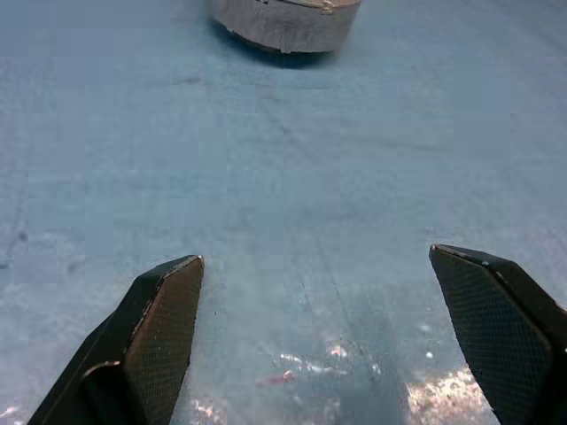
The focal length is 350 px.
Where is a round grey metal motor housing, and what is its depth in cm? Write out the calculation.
Location: (284, 26)
Endpoints: (226, 26), (349, 26)
Apparent size = 349 - 226 = 123 px
Actual size ≈ 7.3 cm
Distance = focal length * actual size / apparent size = 350 * 7.3 / 123 = 20.8 cm
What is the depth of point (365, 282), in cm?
12.9
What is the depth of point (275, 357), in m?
0.11
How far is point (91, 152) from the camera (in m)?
0.14
